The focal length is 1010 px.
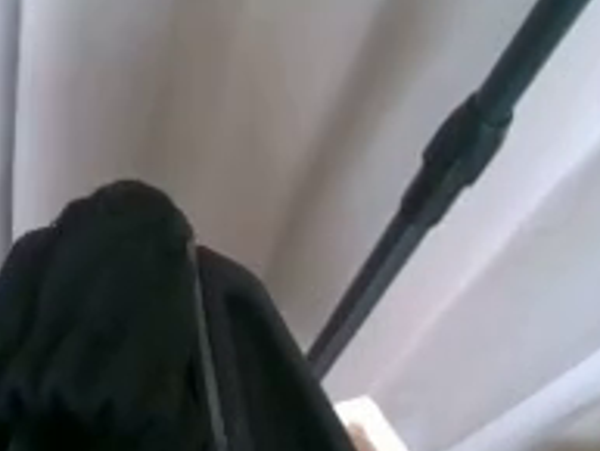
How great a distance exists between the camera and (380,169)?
947 mm

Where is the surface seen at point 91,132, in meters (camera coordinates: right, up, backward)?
(-0.217, 0.098, -1.042)

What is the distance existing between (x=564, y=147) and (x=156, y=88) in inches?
14.60

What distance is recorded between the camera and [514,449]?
1.258 metres

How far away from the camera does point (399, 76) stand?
34.64 inches

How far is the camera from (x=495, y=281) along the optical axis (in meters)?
1.082

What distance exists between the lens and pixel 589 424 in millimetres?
1181

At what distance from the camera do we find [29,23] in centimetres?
89.2

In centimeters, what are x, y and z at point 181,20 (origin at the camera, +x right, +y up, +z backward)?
(-10.7, 18.1, -91.2)

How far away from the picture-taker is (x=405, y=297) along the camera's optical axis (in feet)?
3.596

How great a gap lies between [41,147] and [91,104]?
0.273 feet

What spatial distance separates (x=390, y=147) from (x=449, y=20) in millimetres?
147

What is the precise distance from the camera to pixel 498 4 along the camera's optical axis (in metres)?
0.755

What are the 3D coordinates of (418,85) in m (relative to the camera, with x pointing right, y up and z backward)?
(0.089, 0.111, -0.864)

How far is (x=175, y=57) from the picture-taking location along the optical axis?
37.40 inches
